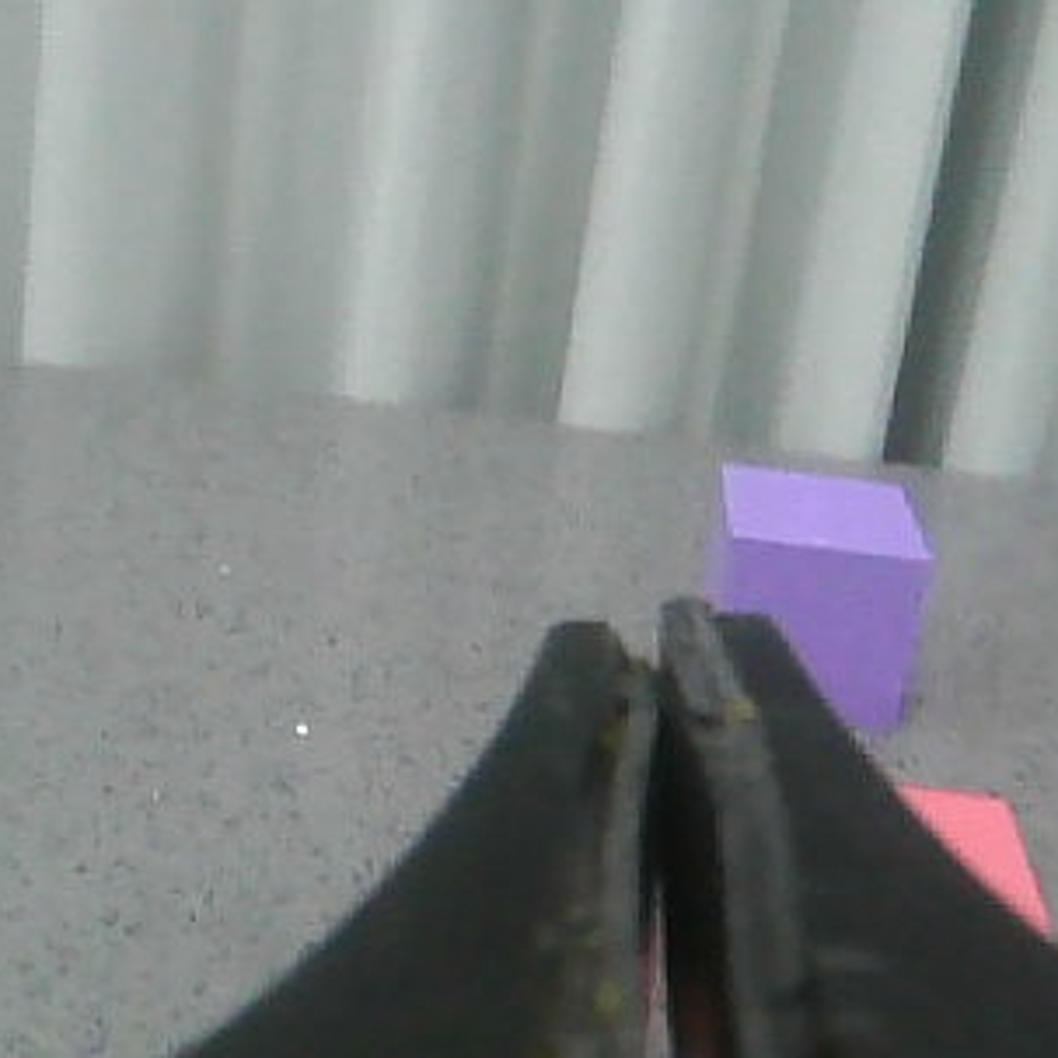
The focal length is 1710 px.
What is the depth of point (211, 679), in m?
0.500
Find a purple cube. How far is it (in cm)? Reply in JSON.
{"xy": [825, 556], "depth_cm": 50.5}
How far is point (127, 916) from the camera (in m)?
0.394
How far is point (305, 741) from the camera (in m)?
0.476
